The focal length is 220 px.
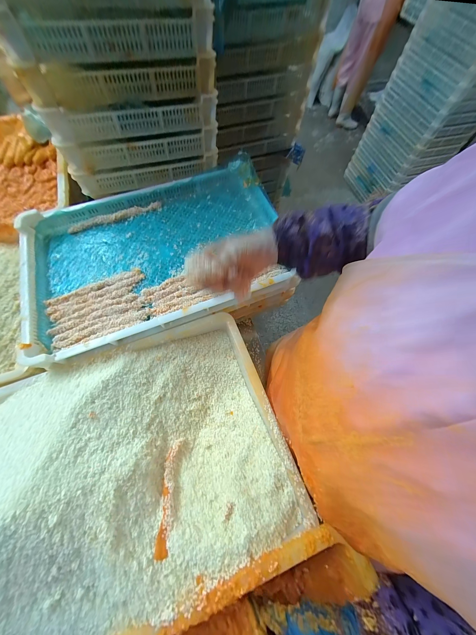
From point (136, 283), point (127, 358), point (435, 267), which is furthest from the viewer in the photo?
point (136, 283)

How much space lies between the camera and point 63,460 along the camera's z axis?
0.33 meters

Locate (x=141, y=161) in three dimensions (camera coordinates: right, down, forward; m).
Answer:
(-0.276, -0.444, 0.626)

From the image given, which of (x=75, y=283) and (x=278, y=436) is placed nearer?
(x=278, y=436)

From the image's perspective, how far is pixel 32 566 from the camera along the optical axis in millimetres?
277

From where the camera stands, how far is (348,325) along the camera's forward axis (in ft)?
0.78

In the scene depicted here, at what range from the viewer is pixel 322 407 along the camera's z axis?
250mm

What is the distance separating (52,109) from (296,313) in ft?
4.65

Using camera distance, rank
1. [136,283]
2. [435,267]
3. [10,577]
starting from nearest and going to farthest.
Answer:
[435,267]
[10,577]
[136,283]

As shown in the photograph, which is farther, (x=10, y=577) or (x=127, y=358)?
(x=127, y=358)

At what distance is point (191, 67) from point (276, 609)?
40.53 inches

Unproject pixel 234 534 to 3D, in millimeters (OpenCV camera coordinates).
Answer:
(-6, 340, 343)

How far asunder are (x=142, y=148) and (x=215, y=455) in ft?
2.57

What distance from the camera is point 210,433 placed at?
0.46m

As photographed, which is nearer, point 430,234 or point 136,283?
point 430,234

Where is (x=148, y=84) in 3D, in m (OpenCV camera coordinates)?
(-0.211, -0.548, 0.517)

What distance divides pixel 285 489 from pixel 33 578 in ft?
1.18

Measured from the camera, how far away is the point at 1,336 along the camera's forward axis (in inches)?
18.90

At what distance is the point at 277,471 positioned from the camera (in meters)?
0.39

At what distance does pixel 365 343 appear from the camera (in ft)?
0.70

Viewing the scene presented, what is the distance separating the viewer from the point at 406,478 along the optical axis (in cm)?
17.7

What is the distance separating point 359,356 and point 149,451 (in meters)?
0.38

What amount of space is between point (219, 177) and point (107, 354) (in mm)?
560
